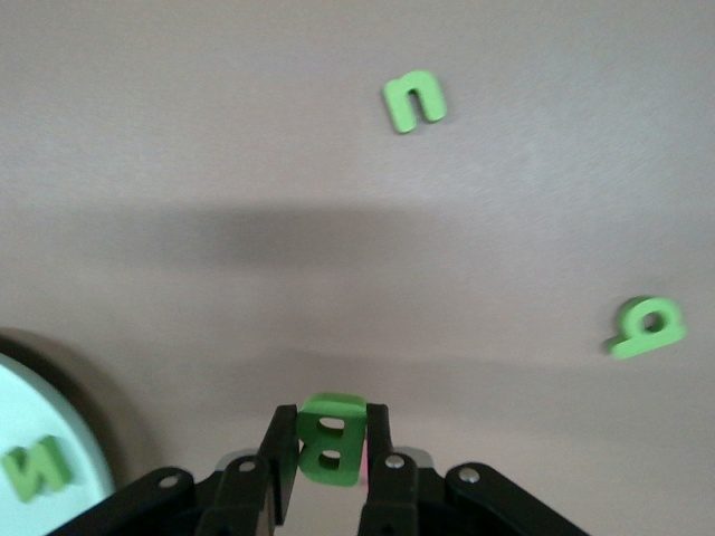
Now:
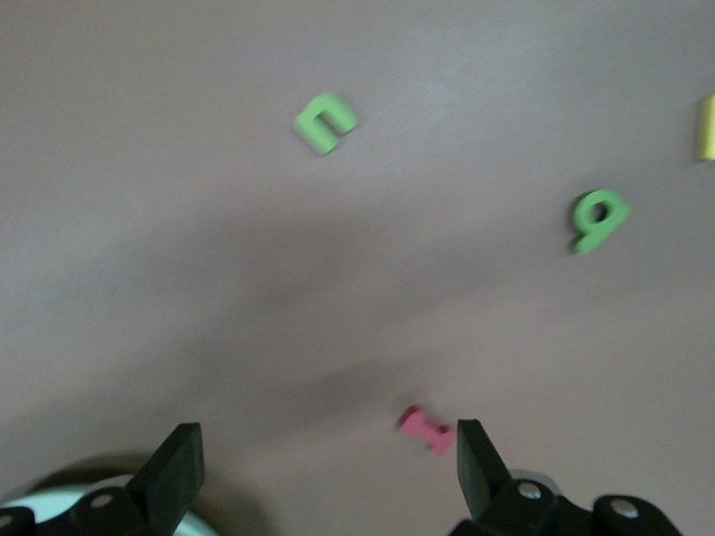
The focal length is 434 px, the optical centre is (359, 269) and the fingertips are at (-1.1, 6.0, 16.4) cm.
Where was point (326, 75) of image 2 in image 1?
[437, 55]
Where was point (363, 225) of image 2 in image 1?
[404, 222]
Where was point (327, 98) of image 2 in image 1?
[426, 77]
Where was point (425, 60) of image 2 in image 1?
[545, 85]
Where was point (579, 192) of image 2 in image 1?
[641, 293]
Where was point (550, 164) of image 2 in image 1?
[623, 250]
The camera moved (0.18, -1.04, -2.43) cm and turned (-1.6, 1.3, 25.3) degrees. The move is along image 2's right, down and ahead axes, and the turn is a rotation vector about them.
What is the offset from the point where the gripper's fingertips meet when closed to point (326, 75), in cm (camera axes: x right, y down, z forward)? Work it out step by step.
In image 1: (437, 55)
Lens distortion: small
With the camera's turn undone = (437, 55) rotated by (1.6, -1.3, -25.3) degrees = (326, 29)
Disparity in y = 29 - 75 = -46 px
Pixels from centre = 29 - 269 = -240 px
Depth = (focal length · move down - pixels from centre · move ahead) / disparity = (434 · (-1.04) - (-240) · (-2.43)) / (-46) = (-451.36 - 583.2) / (-46) = -1034.56 / (-46) = 22.5 cm
Right of the camera = (x - centre x) · depth / focal length = (326 - 359) · 22.5 / 434 = -1.7 cm
Down from the camera = (y - centre y) · depth / focal length = (75 - 269) · 22.5 / 434 = -10.1 cm
From the fingertips = (right, down, depth) - fingertips = (-1.7, -10.1, 22.5) - (-1.1, 6.0, 16.4) = (-0.6, -16.1, 6.1) cm
Between the fingers? no
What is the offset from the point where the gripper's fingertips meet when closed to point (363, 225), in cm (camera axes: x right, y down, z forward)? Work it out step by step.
In image 1: (404, 222)
Lens distortion: small
With the camera's turn undone = (404, 222) rotated by (1.6, -1.3, -25.3) degrees = (367, 198)
Disparity in y = 198 - 225 = -27 px
Pixels from centre = 198 - 269 = -71 px
Depth = (focal length · move down - pixels from centre · move ahead) / disparity = (434 · (-1.04) - (-71) · (-2.43)) / (-27) = (-451.36 - 172.53) / (-27) = -623.89 / (-27) = 23.1 cm
Right of the camera = (x - centre x) · depth / focal length = (363 - 359) · 23.1 / 434 = 0.2 cm
Down from the camera = (y - centre y) · depth / focal length = (225 - 269) · 23.1 / 434 = -2.3 cm
From the fingertips = (right, down, depth) - fingertips = (0.2, -2.3, 23.1) - (-1.1, 6.0, 16.4) = (1.3, -8.3, 6.7) cm
Between the fingers? no
